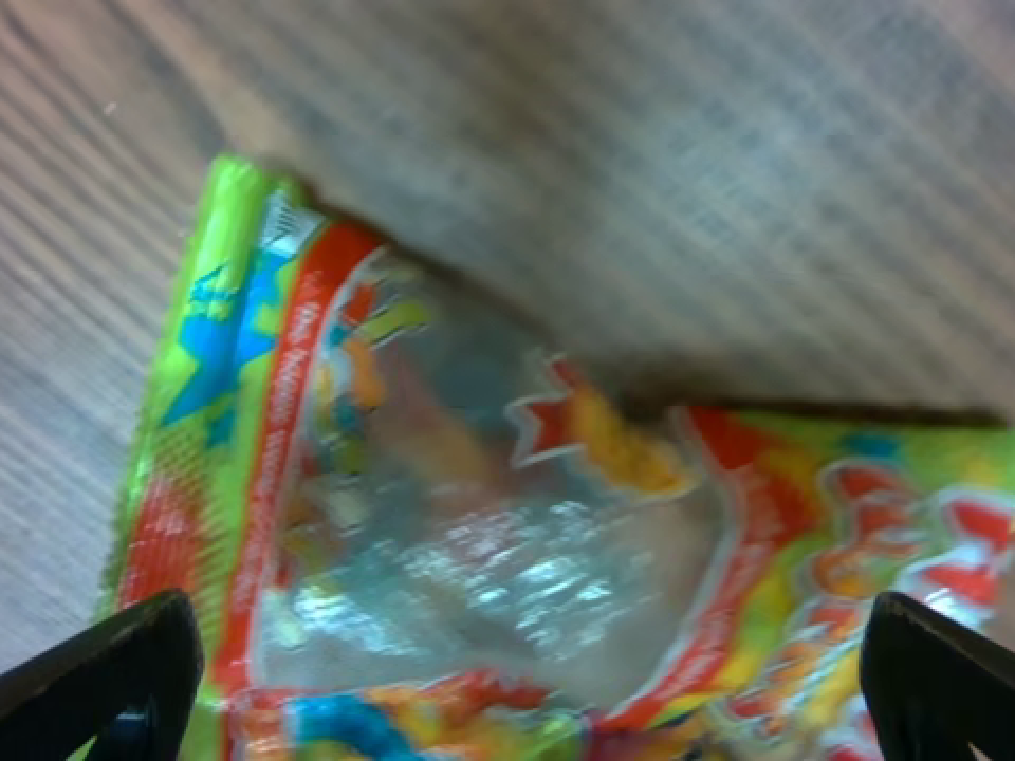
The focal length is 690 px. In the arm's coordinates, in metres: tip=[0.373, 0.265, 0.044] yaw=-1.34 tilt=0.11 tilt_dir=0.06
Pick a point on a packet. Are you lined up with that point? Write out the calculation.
Packet: at (502, 573)
Going straight down, the gripper lands at: (523, 509)
Gap right in the image ≈ -0.004 m
Gap up in the image ≈ -0.012 m
Image right, in the arm's axes = (cos(yaw), sin(yaw)) = (cos(-1.34), sin(-1.34)) = (0.229, -0.973)
Image up, in the arm's axes = (-sin(yaw), cos(yaw)) = (0.973, 0.229)
Move = gap right * image right + gap up * image up = -0.004 * (0.229, -0.973) + (-0.012) * (0.973, 0.229) = (-0.013, 0.001) m
New position = tip + move = (0.373, 0.265) + (-0.013, 0.001) = (0.360, 0.266) m
Length of the move = sqrt((-0.013)^2 + 0.001^2) = 0.013 m
Lined up (within 0.02 m)? 0.013 < 0.02, so yes
